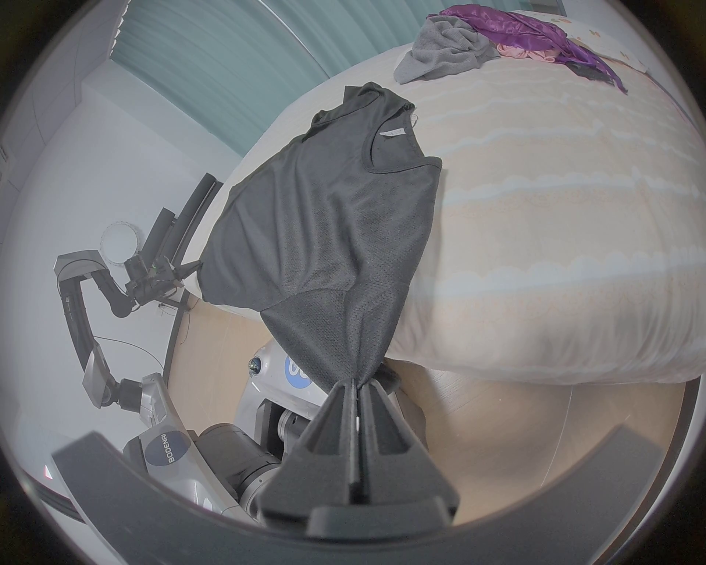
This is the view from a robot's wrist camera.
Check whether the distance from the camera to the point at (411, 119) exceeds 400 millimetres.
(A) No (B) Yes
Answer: A
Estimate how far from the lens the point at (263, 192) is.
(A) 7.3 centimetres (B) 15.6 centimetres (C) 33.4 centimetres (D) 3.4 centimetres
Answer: C
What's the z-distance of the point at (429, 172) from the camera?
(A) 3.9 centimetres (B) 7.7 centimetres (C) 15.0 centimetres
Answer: C
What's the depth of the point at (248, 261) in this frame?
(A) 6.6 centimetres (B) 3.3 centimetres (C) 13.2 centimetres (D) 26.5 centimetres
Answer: D
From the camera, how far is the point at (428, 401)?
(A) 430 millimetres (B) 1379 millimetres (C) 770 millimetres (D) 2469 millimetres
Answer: A
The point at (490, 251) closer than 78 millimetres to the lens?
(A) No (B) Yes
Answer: A
